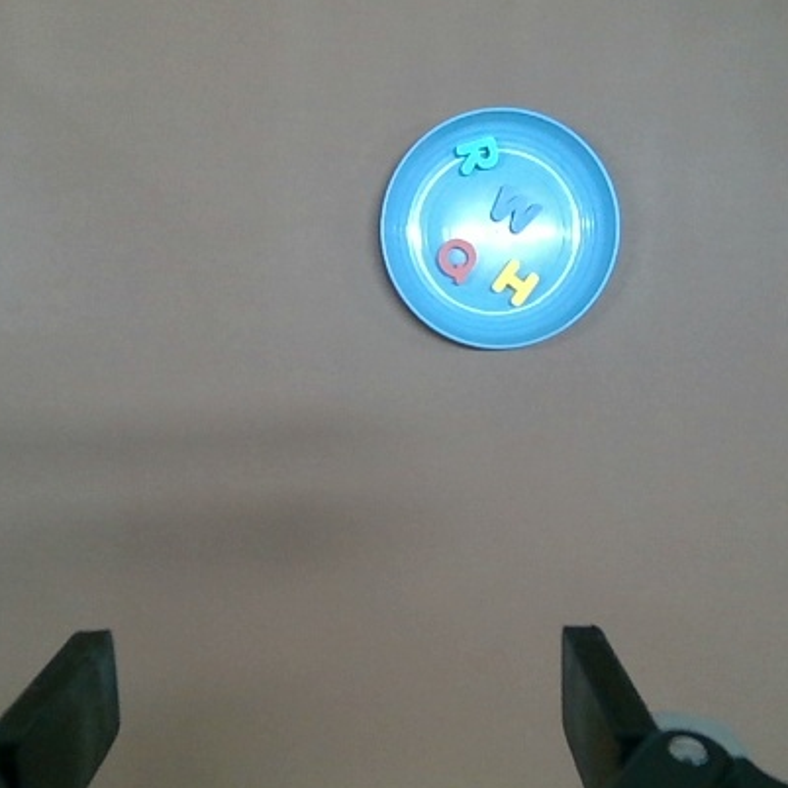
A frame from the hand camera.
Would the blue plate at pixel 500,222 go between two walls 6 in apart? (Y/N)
N.
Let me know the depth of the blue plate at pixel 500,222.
643 mm.
